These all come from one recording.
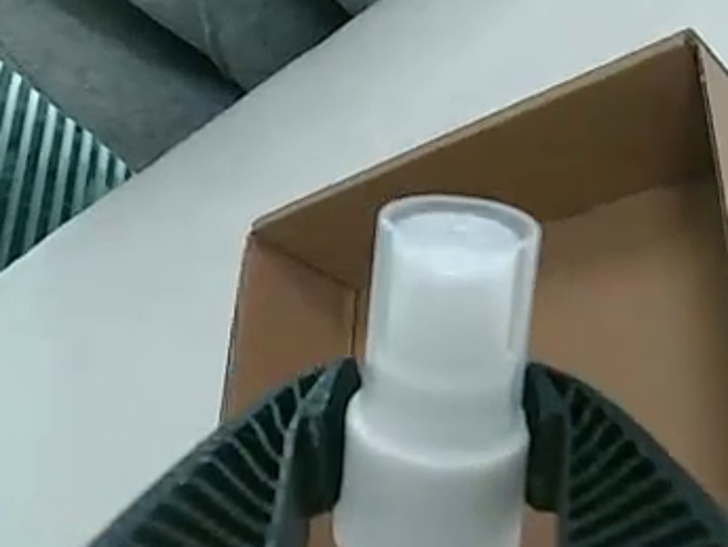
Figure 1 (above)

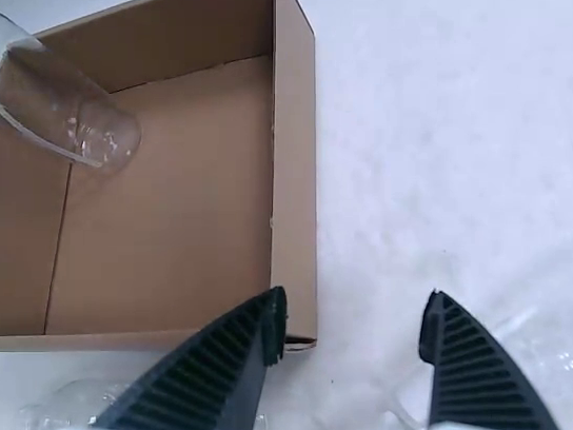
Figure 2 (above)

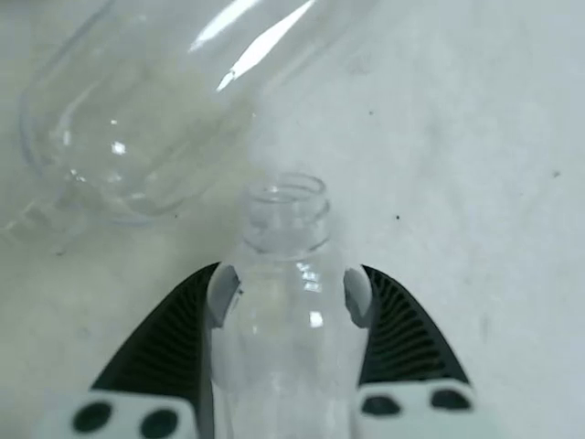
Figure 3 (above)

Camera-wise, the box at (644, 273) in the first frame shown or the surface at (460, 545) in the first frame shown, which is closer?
The surface at (460, 545) in the first frame shown
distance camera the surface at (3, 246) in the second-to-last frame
23.6cm
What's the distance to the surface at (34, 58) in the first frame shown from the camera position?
49.6cm
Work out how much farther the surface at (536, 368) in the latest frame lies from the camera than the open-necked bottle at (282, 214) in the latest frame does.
2.5cm
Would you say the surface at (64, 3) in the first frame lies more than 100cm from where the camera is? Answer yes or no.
No
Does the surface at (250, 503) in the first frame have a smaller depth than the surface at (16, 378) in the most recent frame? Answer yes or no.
Yes
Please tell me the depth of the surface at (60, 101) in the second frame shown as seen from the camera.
24.2cm
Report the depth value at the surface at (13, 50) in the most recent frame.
11.3cm
